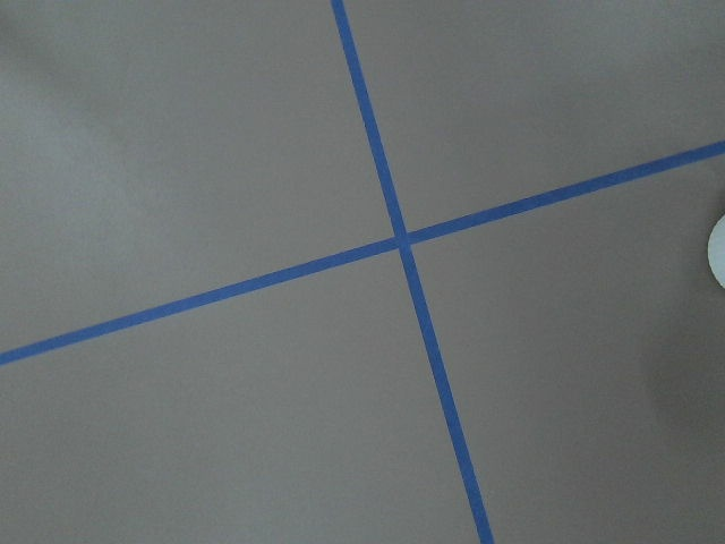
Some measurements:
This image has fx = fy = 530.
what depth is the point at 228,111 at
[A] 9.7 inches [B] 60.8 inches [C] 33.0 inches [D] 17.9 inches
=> D
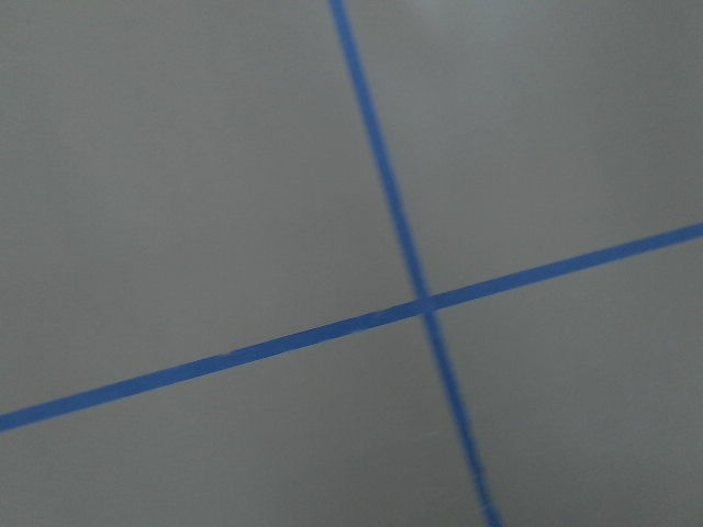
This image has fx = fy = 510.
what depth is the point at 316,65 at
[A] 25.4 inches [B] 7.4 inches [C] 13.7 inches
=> C
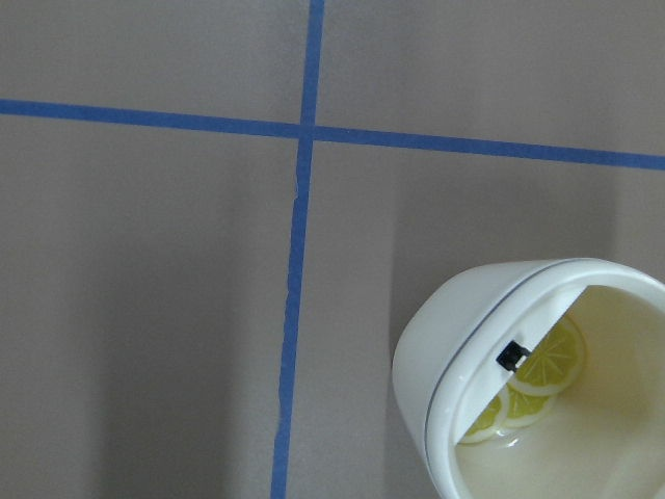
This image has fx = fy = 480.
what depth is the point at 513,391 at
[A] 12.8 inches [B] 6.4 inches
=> A
